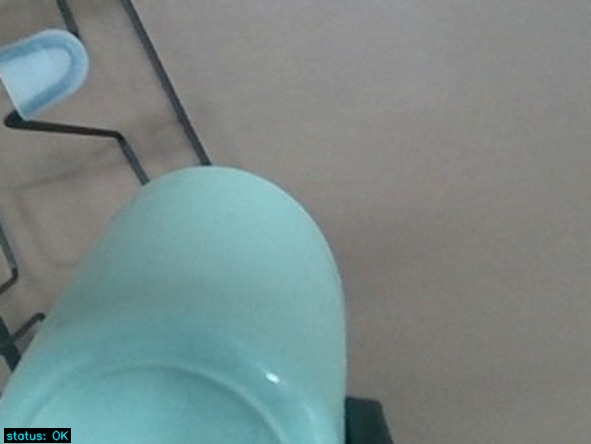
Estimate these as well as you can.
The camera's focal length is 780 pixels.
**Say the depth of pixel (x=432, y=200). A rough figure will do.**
37 centimeters

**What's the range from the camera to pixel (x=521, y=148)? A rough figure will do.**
37 centimeters

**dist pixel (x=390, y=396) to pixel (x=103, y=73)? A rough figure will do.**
21 centimeters

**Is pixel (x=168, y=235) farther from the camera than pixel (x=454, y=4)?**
no

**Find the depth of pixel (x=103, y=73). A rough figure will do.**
36 centimeters

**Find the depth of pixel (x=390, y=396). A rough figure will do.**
39 centimeters

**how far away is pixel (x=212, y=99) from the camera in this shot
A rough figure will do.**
36 centimeters

